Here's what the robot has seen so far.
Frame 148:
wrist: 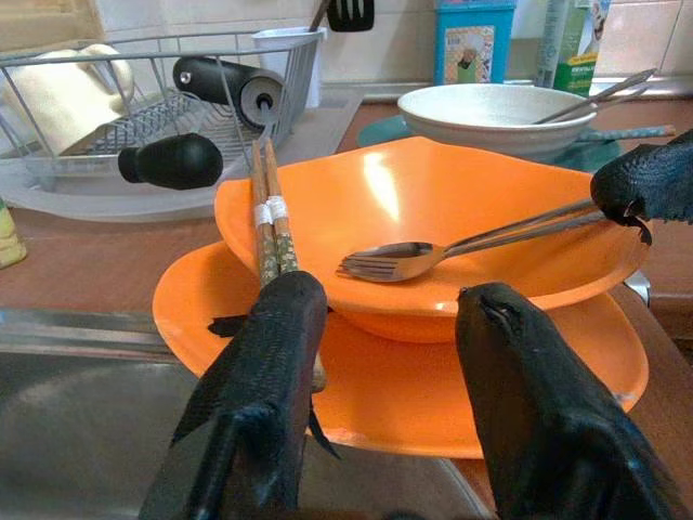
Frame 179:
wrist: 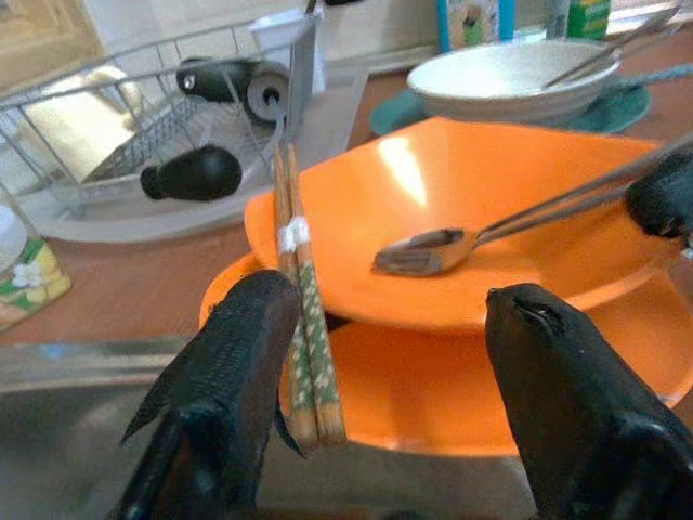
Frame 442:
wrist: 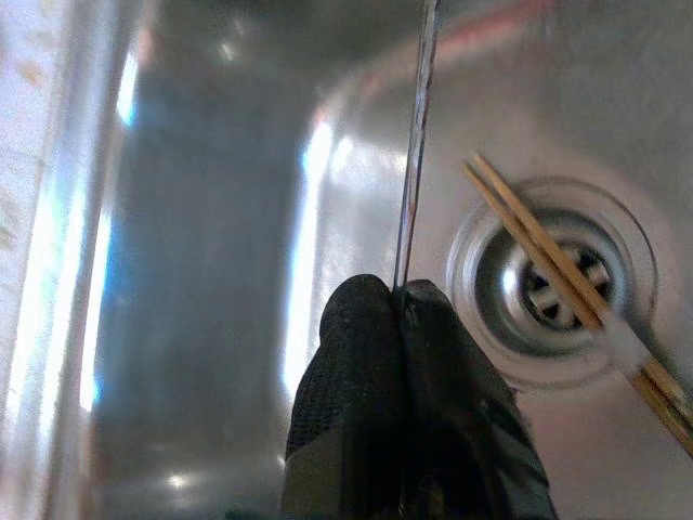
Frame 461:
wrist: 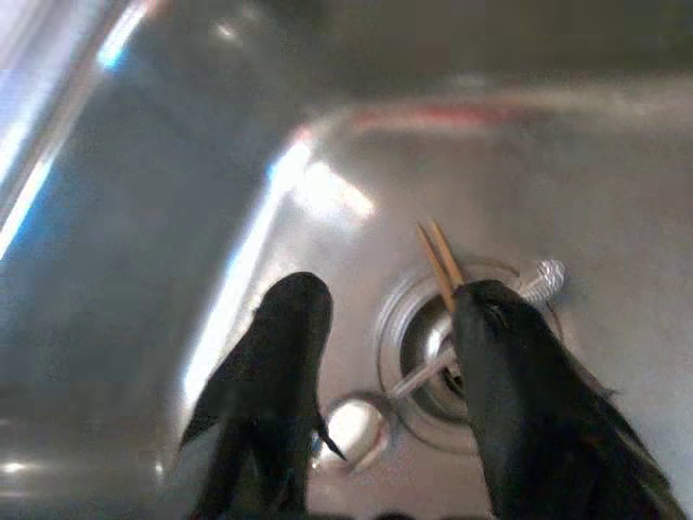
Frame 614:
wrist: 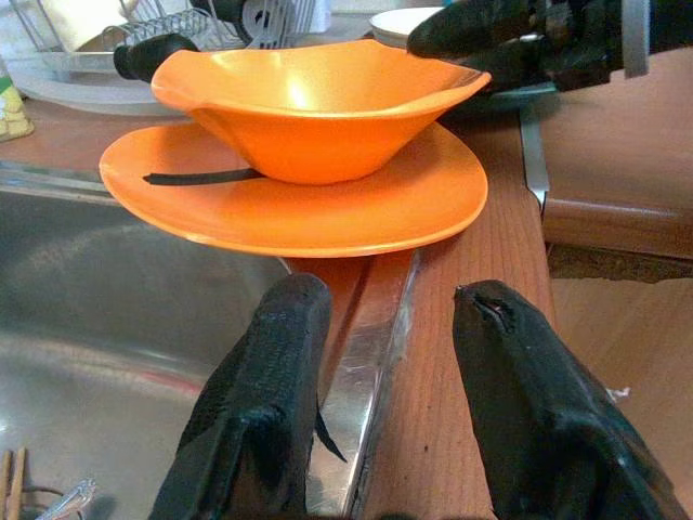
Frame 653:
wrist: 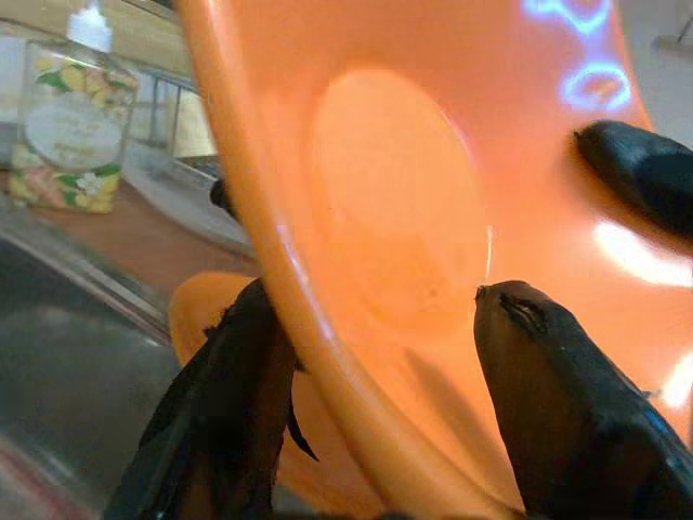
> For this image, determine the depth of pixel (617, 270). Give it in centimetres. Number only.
17.0
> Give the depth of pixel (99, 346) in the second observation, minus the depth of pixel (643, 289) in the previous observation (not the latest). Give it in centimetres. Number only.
-5.9
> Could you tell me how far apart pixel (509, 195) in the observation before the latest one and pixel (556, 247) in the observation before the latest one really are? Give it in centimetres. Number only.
6.9
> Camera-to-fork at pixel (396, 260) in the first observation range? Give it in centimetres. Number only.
24.1
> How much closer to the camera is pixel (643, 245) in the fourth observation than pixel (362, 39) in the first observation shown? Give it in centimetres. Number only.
48.7
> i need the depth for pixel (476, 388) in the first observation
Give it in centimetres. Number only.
9.0
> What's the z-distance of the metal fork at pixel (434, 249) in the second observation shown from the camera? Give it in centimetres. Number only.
24.1
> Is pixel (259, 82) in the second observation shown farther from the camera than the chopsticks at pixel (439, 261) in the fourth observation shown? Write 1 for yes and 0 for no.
1
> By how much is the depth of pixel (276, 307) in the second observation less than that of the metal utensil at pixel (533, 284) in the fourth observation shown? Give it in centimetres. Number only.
14.8
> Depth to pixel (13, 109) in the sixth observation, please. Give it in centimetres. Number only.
36.2
